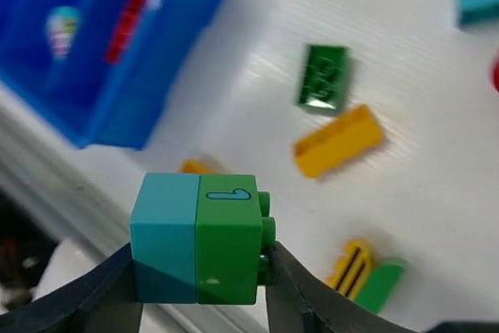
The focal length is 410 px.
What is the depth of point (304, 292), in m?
0.09
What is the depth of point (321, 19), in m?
0.33
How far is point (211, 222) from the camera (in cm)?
11.6
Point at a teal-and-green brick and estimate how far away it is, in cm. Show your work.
Location: (201, 232)
Endpoints: (130, 237), (272, 240)
Apparent span = √((272 − 130)² + (240 − 237)²) = 142 px
Actual span ≈ 4.4 cm
Depth = focal length × actual span / apparent span = 410 × 4.4 / 142 = 12.7 cm
